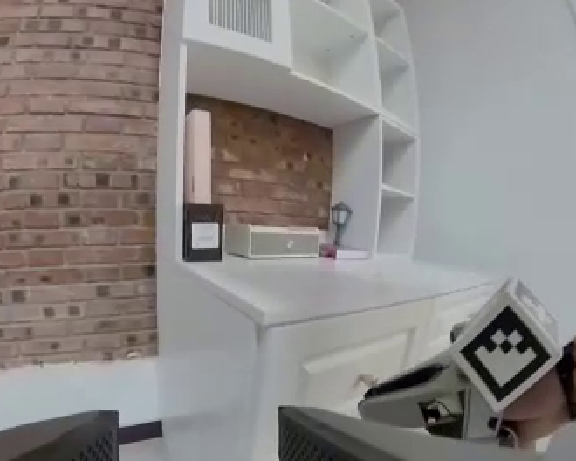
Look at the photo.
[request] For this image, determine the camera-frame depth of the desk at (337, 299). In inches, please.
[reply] 14.5
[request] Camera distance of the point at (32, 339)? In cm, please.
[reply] 50.7
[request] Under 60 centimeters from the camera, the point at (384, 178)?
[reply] No
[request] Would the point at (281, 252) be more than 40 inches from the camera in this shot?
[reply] No
